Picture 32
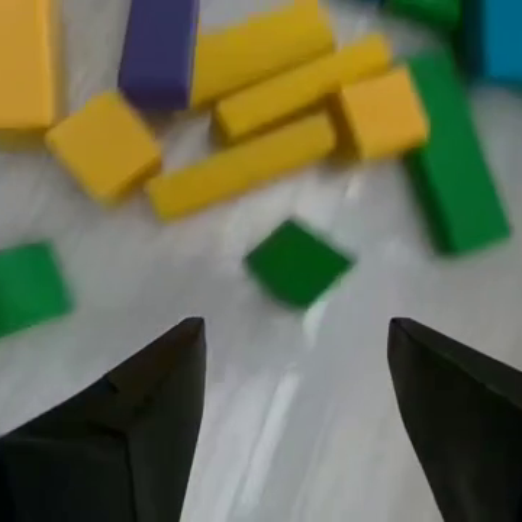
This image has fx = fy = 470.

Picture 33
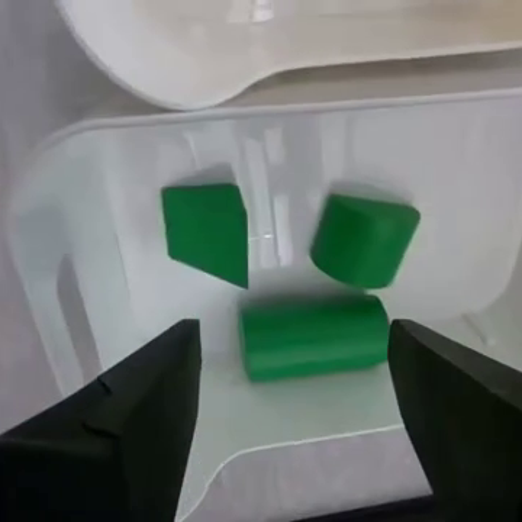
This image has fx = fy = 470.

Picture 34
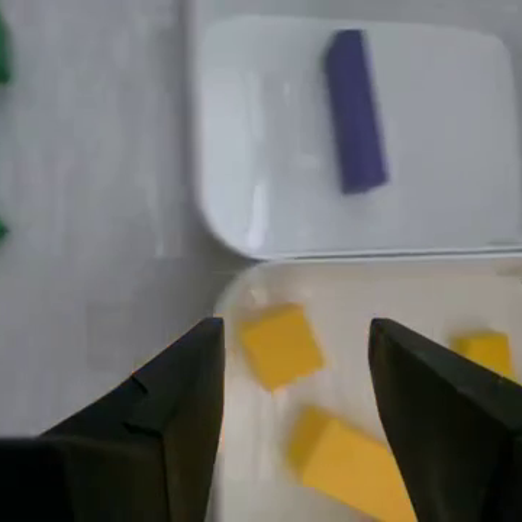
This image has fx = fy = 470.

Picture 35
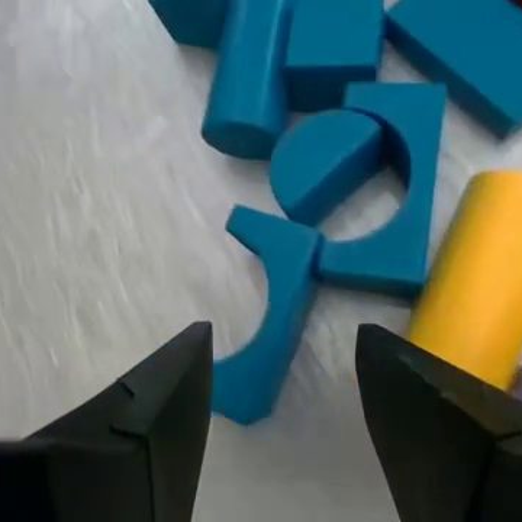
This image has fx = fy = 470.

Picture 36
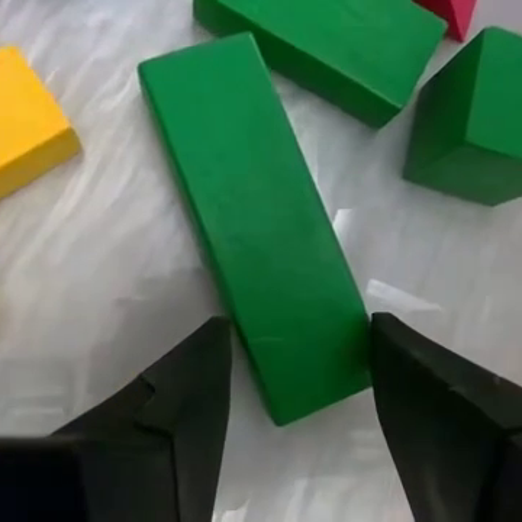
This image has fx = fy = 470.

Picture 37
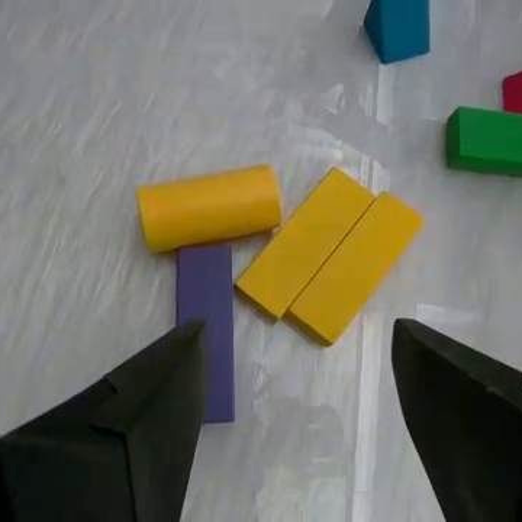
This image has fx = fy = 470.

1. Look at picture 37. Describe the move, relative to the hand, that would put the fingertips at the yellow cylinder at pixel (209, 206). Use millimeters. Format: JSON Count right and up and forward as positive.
{"right_mm": -27, "up_mm": 8, "forward_mm": 99}
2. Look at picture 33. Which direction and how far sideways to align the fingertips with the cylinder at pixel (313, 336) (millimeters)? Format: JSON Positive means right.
{"right_mm": 18}
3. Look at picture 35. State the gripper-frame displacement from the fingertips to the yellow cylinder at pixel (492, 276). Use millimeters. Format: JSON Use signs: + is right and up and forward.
{"right_mm": 52, "up_mm": 10, "forward_mm": 15}
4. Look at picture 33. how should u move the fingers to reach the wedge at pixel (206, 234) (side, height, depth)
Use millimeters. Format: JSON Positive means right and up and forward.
{"right_mm": -26, "up_mm": 2, "forward_mm": 77}
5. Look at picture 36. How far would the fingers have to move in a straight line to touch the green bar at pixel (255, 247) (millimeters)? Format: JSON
{"estimate_mm": 23}
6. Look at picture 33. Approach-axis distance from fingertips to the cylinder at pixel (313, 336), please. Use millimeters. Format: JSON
{"estimate_mm": 81}
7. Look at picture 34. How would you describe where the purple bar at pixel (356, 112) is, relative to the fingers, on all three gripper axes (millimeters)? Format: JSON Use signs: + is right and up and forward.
{"right_mm": 43, "up_mm": 42, "forward_mm": 149}
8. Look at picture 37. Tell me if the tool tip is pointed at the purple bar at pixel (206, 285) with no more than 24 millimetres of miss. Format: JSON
{"estimate": false}
